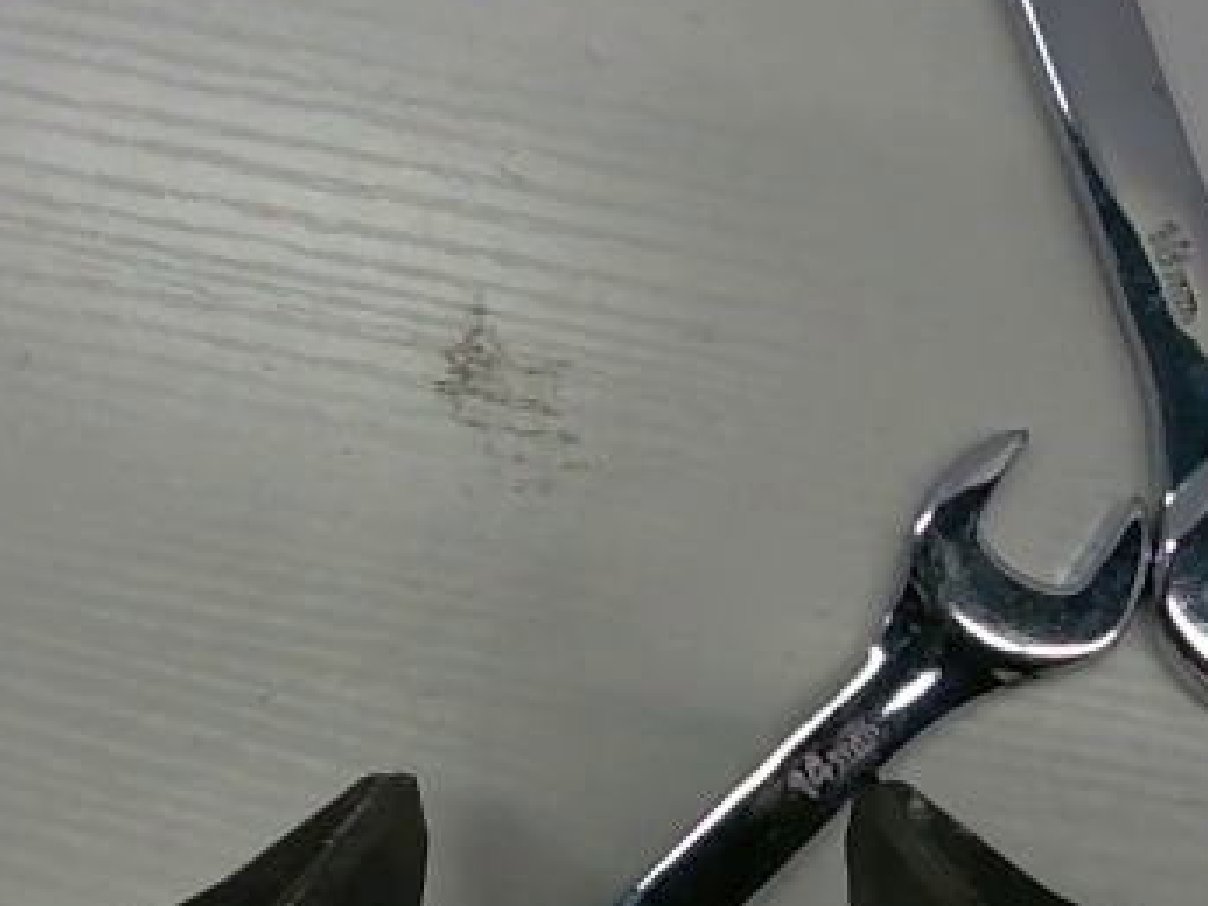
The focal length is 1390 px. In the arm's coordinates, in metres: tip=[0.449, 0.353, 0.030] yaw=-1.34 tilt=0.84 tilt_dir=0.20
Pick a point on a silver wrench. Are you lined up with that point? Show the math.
Silver wrench: at (712, 869)
Going straight down, the gripper lands at: (627, 785)
Offset right in the image ~ 0.010 m
Offset up in the image ~ -0.011 m
Image right, in the arm's axes = (cos(yaw), sin(yaw)) = (cos(-1.34), sin(-1.34)) = (0.229, -0.973)
Image up, in the arm's axes = (-sin(yaw), cos(yaw)) = (0.973, 0.229)
Move = offset right * image right + offset up * image up = 0.010 * (0.229, -0.973) + (-0.011) * (0.973, 0.229) = (-0.008, -0.012) m
Target = tip + move = (0.449, 0.353) + (-0.008, -0.012) = (0.441, 0.341) m
Distance to move = sqrt((-0.008)**2 + (-0.012)**2) = 0.014 m
Lined up (within 0.02 m)? 0.014 < 0.02, so yes
